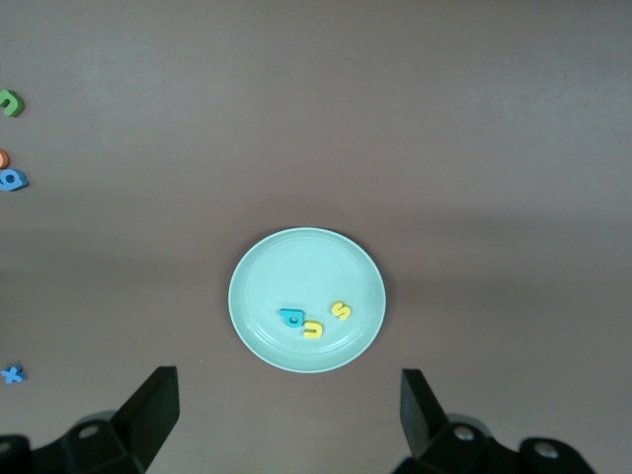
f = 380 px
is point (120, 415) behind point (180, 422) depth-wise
No
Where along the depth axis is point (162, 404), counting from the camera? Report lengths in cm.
In this image, the depth of point (162, 404) is roughly 13.4 centimeters.
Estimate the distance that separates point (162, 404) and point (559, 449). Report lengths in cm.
A string stretched from point (162, 404) to point (559, 449) would measure 12.2 centimeters.
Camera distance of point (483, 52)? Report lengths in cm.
The camera is separated from point (483, 52) by 42.5 centimeters.
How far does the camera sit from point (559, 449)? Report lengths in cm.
The range from the camera to point (559, 449) is 9.4 centimeters.
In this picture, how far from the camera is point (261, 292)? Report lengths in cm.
The picture puts point (261, 292) at a depth of 50.1 centimeters.
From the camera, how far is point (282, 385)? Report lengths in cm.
The depth of point (282, 385) is 54.0 centimeters.
